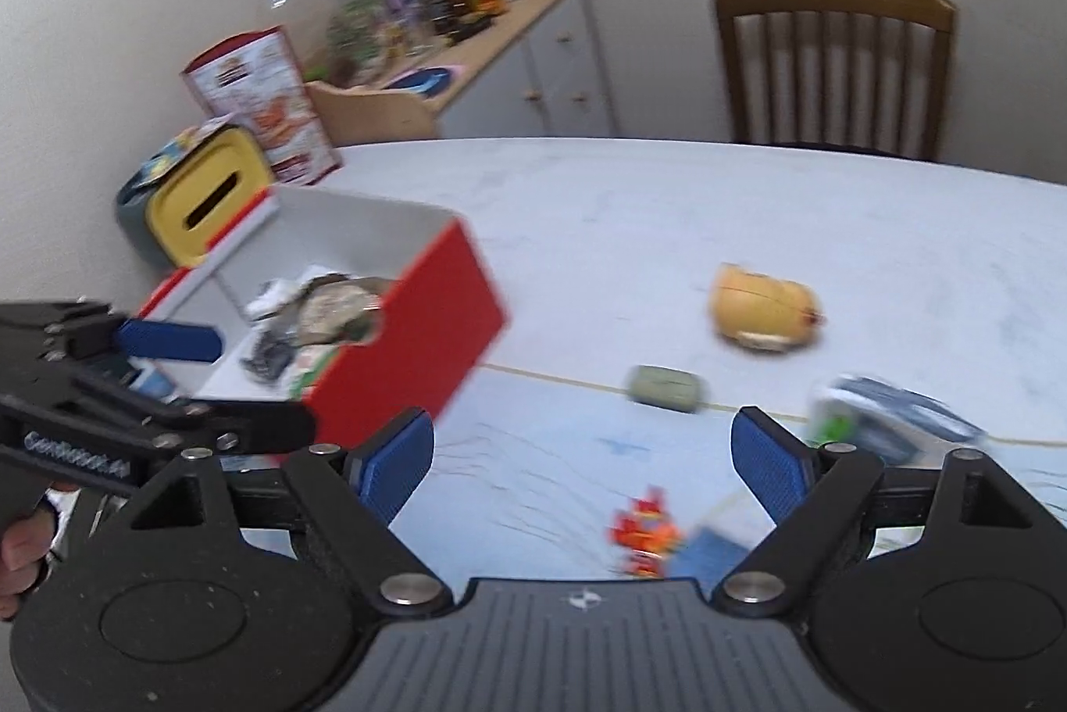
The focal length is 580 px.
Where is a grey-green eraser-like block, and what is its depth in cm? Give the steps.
Position in the image: (651, 384)
Edge pixels: (628, 381), (703, 395)
Size in the image = sqrt((703 - 628)**2 + (395 - 381)**2) = 76 px
Real size ~ 4.8 cm
Distance = focal length * real size / size in the image = 580 * 4.8 / 76 = 36.6 cm
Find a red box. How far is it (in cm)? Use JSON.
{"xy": [443, 314], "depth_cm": 37.5}
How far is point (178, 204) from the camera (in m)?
0.54
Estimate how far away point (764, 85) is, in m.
1.01
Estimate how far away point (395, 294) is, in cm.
33.5
